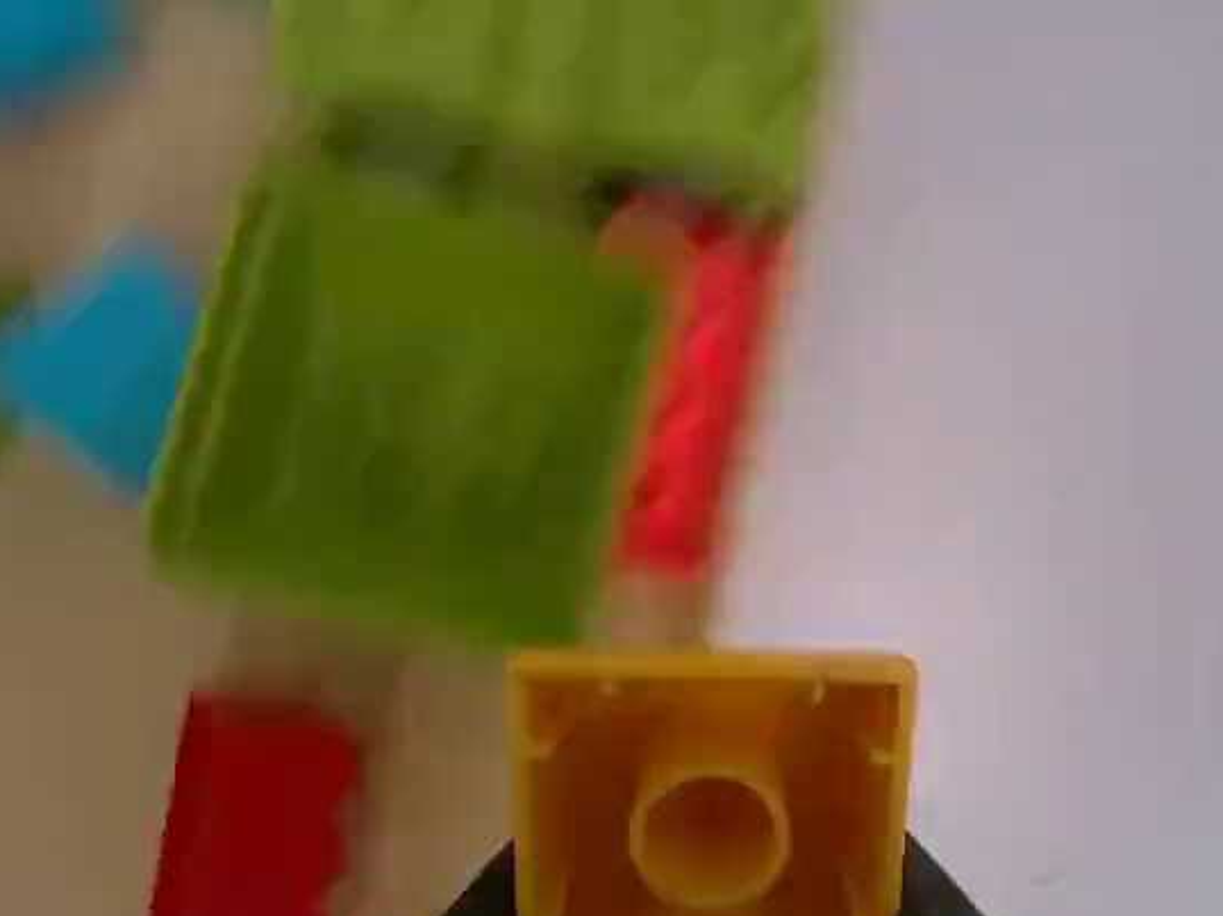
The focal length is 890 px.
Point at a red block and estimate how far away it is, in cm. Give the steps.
Position in the image: (253, 853)
Opposite edges: (154, 884), (322, 914)
Size in pixels = sqrt((322 - 154)^2 + (914 - 884)^2) = 171 px
Actual size ≈ 2.7 cm
Distance = focal length * actual size / size in pixels = 890 * 2.7 / 171 = 14.1 cm
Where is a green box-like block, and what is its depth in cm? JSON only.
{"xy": [408, 410], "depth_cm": 13.2}
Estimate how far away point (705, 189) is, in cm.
15.0
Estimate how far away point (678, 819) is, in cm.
8.3
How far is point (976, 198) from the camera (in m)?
0.171
